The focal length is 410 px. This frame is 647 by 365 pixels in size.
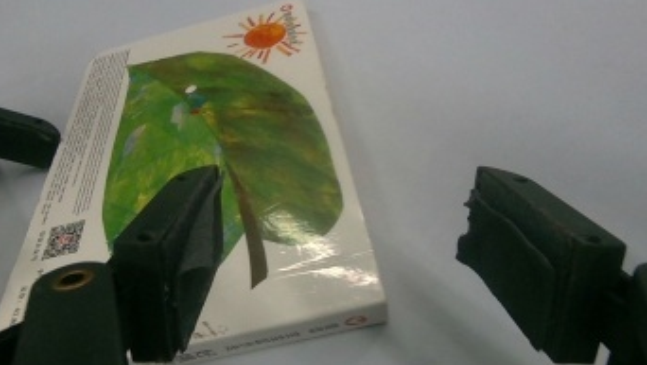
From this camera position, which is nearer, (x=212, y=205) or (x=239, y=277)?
(x=212, y=205)

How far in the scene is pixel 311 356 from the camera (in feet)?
0.42

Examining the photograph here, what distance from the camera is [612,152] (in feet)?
0.50

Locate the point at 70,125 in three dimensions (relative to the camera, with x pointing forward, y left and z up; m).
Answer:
(0.194, 0.123, 0.028)

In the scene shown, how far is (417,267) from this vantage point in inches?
5.50

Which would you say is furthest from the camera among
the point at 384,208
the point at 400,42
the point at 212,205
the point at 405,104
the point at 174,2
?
the point at 174,2

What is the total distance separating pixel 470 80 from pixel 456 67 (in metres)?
0.01

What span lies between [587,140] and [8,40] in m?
0.36

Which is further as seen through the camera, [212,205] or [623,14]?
[623,14]

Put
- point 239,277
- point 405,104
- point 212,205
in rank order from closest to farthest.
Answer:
point 212,205 → point 239,277 → point 405,104

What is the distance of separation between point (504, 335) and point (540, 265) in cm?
6.2

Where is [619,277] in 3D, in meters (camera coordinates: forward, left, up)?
(0.067, -0.046, -0.015)

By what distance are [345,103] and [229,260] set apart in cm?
9.3

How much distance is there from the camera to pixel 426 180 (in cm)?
15.8

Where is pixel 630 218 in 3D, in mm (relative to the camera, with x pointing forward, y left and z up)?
(137, -100, -12)

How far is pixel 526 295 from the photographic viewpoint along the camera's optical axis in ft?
0.25

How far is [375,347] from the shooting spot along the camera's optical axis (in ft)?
0.42

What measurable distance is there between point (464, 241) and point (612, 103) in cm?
11.6

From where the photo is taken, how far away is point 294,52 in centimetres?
19.6

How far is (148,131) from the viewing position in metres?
0.18

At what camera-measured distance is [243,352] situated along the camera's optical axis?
0.13m

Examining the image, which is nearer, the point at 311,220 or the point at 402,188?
the point at 311,220

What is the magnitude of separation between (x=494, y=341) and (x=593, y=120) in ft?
0.32
